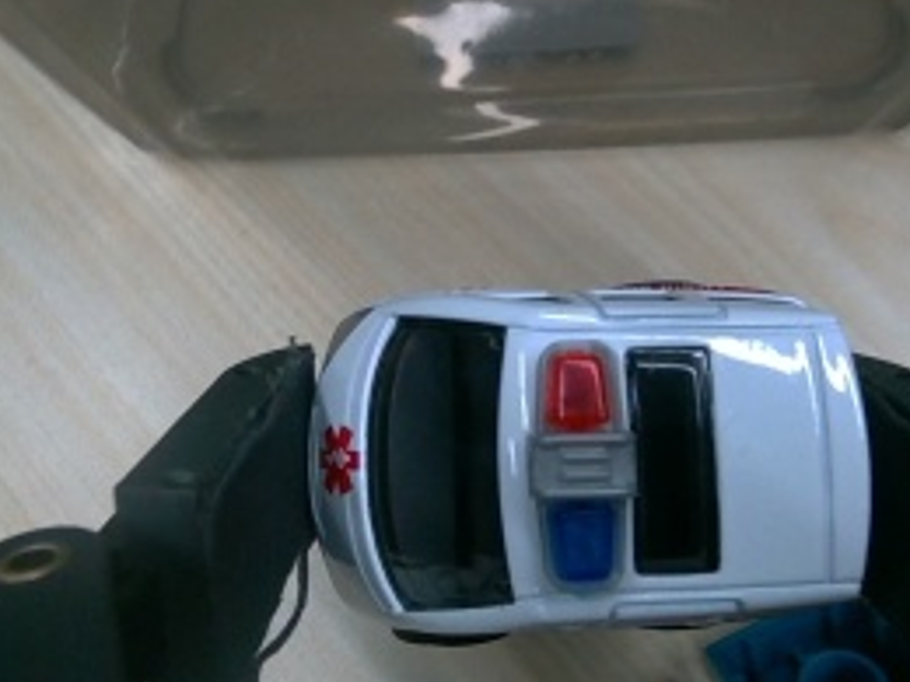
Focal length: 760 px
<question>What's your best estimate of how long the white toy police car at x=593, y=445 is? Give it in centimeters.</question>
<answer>5.8 centimeters</answer>
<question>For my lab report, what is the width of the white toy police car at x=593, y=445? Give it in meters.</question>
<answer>0.034 meters</answer>
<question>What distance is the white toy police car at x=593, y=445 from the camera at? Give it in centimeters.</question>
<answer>7.3 centimeters</answer>
